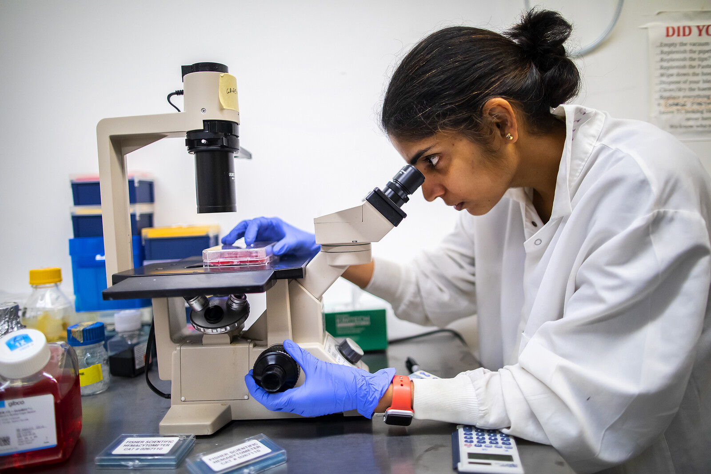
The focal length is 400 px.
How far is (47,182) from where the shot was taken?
1365mm

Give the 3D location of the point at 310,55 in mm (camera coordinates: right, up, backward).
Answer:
(-154, 618, -1377)

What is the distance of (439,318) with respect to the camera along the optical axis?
133 centimetres

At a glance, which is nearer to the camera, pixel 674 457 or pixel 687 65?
pixel 674 457

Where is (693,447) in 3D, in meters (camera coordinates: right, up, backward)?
(0.69, -0.43, -0.83)

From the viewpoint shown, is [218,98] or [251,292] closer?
[251,292]

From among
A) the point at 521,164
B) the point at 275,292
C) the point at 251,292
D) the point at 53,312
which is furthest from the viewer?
the point at 53,312

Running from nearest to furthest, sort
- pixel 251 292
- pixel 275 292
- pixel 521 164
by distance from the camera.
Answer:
pixel 251 292 < pixel 275 292 < pixel 521 164

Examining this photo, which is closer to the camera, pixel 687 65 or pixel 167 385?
pixel 167 385

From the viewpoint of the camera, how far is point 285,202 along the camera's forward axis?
1.41 m

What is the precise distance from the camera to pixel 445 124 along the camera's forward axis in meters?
0.85

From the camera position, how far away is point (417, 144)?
895 millimetres

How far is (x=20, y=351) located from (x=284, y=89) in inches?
41.5

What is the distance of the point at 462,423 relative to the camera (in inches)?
28.3

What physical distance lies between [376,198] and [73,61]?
124 centimetres

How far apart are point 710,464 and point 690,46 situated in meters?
1.26

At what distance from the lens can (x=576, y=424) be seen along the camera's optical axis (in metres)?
0.66

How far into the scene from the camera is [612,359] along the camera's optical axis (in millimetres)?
676

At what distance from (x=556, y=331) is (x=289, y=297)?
1.63 ft

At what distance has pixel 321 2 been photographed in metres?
1.36

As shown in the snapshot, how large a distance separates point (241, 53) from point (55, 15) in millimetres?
607

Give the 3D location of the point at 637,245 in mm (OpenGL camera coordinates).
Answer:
(482, -14, -692)

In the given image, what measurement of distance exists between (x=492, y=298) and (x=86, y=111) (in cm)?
145
